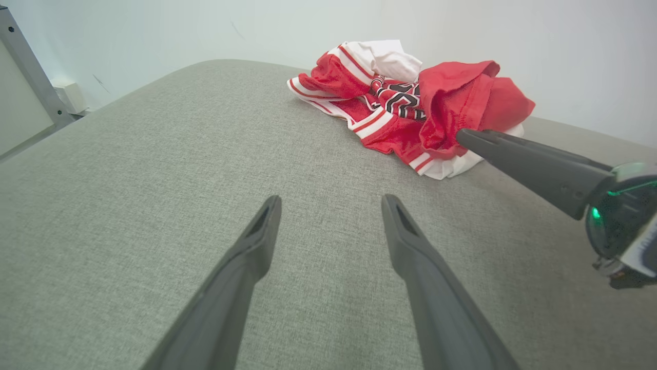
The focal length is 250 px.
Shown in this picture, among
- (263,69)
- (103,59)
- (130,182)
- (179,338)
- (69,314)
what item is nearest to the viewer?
(179,338)

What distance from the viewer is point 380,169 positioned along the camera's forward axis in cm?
23.1

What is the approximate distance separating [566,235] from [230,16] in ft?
2.23

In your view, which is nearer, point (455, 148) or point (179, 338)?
point (179, 338)

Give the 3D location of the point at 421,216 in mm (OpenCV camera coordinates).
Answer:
(72, 15, 199)

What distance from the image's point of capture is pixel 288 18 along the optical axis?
0.52 m

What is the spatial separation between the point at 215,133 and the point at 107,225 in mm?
124

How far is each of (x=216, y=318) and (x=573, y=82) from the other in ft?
2.41

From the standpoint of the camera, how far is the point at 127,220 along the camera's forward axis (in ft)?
0.59

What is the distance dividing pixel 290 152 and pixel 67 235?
17.9 cm

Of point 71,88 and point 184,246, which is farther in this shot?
point 71,88

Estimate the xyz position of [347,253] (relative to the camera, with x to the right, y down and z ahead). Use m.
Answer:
(0.013, 0.040, 0.176)

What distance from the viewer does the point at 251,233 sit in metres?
0.09

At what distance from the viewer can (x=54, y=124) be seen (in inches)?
29.94

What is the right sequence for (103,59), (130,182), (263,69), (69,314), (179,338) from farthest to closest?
1. (103,59)
2. (263,69)
3. (130,182)
4. (69,314)
5. (179,338)

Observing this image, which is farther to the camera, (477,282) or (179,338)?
(477,282)

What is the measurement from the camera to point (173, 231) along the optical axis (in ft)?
0.58

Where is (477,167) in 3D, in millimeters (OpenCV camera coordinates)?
(145, -30, 245)

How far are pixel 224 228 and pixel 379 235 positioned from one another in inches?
4.48

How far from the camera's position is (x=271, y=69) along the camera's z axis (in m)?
0.40

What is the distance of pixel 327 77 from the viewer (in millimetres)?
277

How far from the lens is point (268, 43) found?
0.55m

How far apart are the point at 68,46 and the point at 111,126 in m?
0.69
